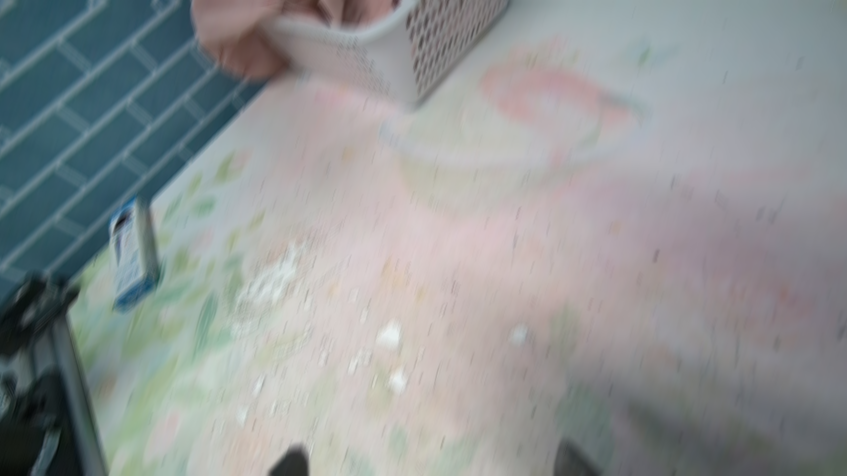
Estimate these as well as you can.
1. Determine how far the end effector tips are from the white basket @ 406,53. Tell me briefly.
approx 34 centimetres
